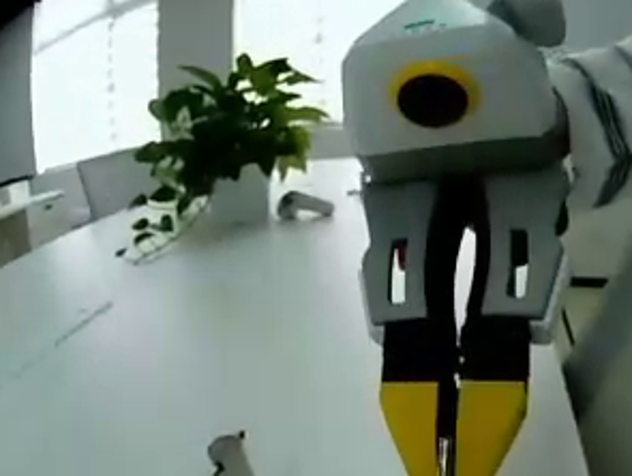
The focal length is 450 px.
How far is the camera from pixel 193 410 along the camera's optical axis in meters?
0.35

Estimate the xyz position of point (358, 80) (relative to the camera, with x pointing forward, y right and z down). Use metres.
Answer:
(0.142, 0.012, -0.051)

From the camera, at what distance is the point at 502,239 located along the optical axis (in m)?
0.15

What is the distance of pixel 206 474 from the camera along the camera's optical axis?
10.74 inches

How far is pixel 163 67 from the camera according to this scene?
2.89 metres

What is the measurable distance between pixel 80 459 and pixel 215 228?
0.70m

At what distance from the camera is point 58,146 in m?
3.62

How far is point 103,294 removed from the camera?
65.2cm

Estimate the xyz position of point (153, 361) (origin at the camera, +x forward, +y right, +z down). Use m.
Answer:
(0.437, -0.173, 0.118)

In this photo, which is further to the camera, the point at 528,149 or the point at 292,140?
the point at 292,140

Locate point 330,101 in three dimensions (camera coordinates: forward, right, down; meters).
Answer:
(2.604, 0.060, -0.796)

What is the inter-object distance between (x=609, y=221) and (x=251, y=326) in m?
2.39

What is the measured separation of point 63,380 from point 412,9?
46.2cm

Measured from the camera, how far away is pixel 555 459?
234mm

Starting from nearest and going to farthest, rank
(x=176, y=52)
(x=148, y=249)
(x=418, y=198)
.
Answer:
(x=418, y=198)
(x=148, y=249)
(x=176, y=52)

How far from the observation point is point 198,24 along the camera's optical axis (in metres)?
2.72

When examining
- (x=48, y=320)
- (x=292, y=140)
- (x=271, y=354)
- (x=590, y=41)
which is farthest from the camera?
(x=590, y=41)

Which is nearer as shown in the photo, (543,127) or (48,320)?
(543,127)

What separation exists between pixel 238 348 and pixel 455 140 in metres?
0.35

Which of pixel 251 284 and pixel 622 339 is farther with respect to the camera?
pixel 251 284

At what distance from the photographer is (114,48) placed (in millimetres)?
3139

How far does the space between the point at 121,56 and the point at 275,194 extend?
2697 mm

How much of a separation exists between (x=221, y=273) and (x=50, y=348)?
0.928 ft
